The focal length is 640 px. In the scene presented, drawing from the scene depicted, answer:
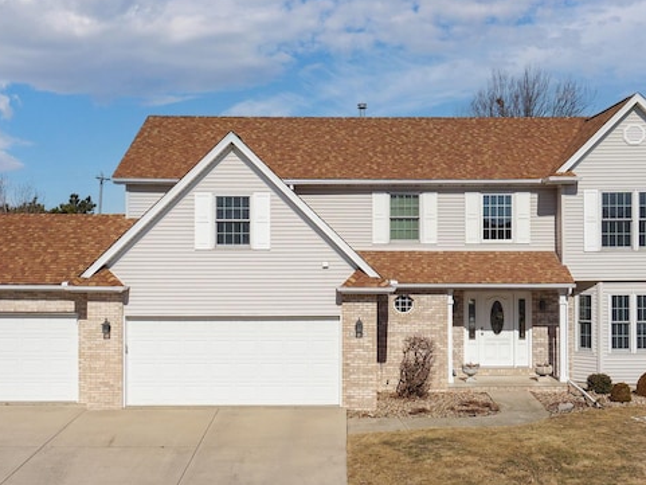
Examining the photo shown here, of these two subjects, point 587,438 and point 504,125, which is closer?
point 587,438

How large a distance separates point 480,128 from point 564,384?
360 inches

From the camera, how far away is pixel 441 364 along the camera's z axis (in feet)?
59.7

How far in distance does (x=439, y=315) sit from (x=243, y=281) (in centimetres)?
586

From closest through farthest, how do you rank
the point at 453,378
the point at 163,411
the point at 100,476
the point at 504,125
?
1. the point at 100,476
2. the point at 163,411
3. the point at 453,378
4. the point at 504,125

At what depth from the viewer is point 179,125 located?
22627 millimetres

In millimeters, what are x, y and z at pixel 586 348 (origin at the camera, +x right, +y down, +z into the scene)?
(7747, 3122, 18793)

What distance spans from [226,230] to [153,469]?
6.36 meters

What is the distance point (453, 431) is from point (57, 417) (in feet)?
30.8

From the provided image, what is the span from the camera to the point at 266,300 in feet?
53.4

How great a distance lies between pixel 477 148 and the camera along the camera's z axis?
69.1ft

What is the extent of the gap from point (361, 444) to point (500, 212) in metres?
9.53

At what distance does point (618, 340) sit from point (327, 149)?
10.6m

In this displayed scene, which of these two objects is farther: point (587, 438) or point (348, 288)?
point (348, 288)

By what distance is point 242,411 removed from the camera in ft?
51.7

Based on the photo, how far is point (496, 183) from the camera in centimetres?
1955

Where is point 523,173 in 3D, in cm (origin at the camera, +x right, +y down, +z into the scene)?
(609, -208, 1959)

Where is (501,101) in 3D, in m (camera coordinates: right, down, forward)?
(11.07, -8.73, 39.98)

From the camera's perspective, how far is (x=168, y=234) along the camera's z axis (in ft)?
53.1

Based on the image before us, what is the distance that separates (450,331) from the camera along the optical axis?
18445 millimetres

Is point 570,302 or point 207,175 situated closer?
point 207,175

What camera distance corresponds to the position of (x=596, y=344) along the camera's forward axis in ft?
60.7

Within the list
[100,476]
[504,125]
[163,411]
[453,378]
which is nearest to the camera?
[100,476]
